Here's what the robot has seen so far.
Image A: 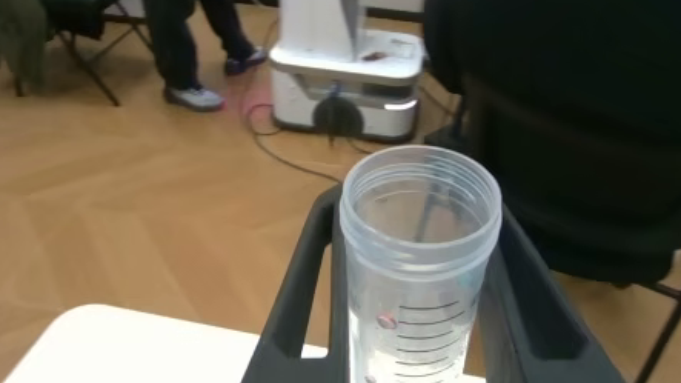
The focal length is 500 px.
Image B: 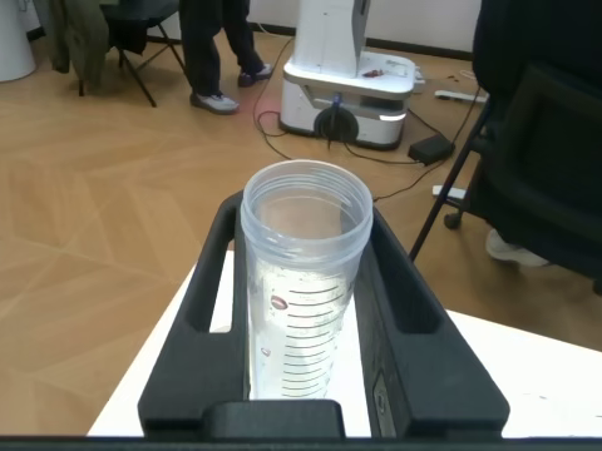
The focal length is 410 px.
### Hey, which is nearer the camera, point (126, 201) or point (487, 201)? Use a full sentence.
Between point (487, 201) and point (126, 201), the nearer to the camera turns out to be point (487, 201).

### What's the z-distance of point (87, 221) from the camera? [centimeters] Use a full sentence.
Point (87, 221) appears at a camera distance of 138 cm.

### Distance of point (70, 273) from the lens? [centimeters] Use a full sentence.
The camera is separated from point (70, 273) by 120 cm.

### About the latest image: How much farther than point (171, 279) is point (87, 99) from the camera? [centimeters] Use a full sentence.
The camera's distance to point (87, 99) is greater than its distance to point (171, 279) by 77 cm.

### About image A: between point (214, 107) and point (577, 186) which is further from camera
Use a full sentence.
Between point (577, 186) and point (214, 107), the one that lies farther from the camera is point (214, 107).

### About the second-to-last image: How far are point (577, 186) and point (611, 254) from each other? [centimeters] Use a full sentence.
The distance of point (577, 186) from point (611, 254) is about 17 cm.

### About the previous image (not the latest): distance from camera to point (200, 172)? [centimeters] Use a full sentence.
From the lens, point (200, 172) is about 179 cm away.

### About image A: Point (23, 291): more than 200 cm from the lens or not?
no

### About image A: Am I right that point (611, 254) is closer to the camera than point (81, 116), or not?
yes

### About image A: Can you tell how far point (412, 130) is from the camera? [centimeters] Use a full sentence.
The depth of point (412, 130) is 200 cm.

